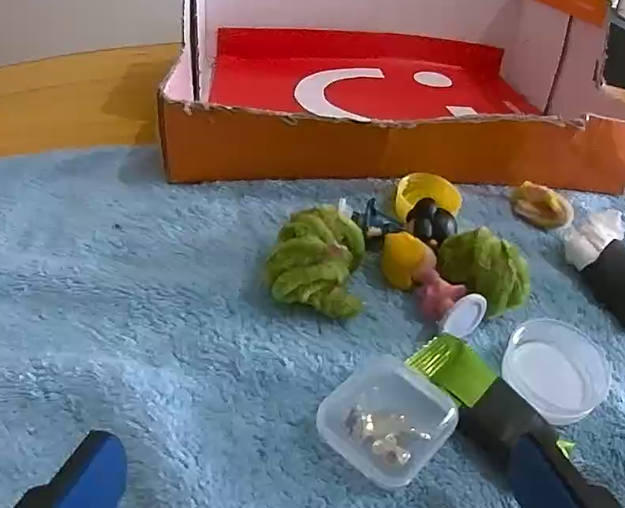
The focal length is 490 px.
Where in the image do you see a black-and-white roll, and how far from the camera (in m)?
(623, 277), 0.182 m

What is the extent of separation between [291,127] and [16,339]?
0.15 m

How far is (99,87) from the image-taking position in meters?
0.35

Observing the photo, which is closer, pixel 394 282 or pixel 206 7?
pixel 394 282

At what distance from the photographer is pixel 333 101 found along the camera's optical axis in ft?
1.11

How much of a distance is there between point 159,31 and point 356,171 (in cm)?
119.2

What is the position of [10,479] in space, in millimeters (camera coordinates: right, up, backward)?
(-89, -63, -109)

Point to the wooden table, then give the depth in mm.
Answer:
(42, 93), 344 mm

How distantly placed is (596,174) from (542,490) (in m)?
0.24

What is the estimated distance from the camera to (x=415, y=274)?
0.18 m

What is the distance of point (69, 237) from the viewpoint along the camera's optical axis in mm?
196

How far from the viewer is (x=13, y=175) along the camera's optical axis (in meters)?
0.23

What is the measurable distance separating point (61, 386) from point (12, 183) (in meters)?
0.15

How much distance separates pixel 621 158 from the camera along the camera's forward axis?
25.1 cm

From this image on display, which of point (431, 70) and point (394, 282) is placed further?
point (431, 70)

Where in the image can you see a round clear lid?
(556, 372)

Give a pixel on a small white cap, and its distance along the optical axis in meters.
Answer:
(464, 318), 0.167 meters

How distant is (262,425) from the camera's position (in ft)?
0.45

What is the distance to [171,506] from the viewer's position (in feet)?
0.36

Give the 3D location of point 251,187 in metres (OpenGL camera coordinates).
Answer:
(-0.030, 0.033, -0.237)

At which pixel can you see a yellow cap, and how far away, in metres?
(425, 186), 0.225 metres

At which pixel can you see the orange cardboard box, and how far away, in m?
(395, 152), 0.237 m

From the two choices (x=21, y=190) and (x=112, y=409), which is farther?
(x=21, y=190)
